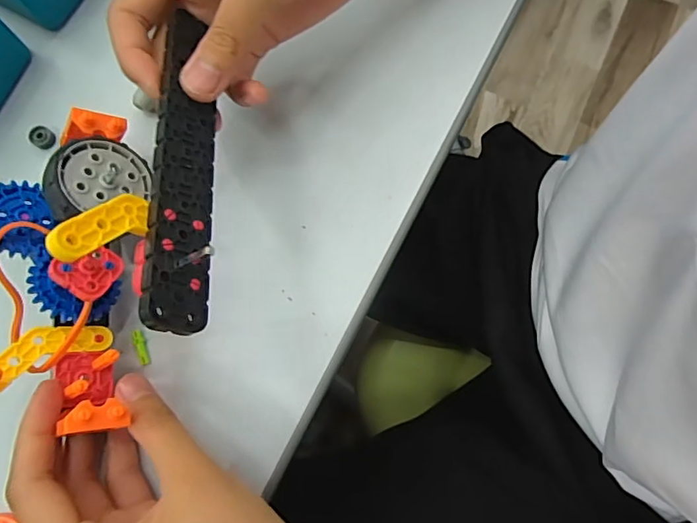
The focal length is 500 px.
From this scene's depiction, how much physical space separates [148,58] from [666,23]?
116.6 cm

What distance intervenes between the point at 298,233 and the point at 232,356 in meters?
0.076

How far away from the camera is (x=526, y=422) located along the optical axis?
40.3cm

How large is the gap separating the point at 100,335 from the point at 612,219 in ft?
0.948

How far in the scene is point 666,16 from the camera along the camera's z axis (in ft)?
3.368

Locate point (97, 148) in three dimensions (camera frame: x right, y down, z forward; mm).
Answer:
(-124, -56, 248)

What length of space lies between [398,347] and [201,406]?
1.045 feet

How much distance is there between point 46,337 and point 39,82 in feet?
0.523

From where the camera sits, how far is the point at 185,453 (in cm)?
21.2

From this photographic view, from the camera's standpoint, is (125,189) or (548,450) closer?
(125,189)

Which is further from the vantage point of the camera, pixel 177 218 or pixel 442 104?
pixel 442 104

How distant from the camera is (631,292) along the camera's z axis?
28.2 cm

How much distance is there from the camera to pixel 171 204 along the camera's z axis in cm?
19.6

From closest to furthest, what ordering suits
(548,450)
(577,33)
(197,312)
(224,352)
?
(197,312) < (224,352) < (548,450) < (577,33)

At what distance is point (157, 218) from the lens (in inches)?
7.46

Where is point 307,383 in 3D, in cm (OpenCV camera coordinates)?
(-2.1, 6.5, 26.5)

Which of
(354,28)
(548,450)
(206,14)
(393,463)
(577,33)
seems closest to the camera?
(206,14)

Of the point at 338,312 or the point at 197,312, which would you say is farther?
the point at 338,312

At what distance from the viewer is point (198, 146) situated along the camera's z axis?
21.5cm

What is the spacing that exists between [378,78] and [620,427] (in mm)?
253

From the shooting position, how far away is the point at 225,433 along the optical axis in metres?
0.259

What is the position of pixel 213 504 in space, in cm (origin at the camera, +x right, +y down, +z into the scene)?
(-5.4, 9.7, 20.1)

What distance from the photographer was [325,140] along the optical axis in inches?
11.36
